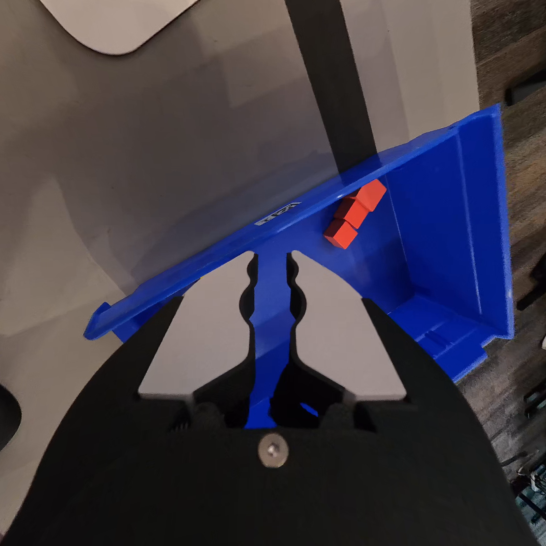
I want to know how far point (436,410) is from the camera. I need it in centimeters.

I'd estimate 6.0 centimeters.

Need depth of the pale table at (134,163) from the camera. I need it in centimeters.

The camera is 19.6 centimeters from the pale table at (134,163).

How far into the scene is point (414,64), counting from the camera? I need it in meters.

0.247 meters, roughly.

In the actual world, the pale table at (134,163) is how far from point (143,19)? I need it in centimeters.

Estimated: 9.3 centimeters.

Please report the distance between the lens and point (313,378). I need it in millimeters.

Approximately 68 millimeters.

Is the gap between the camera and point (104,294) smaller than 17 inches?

Yes.

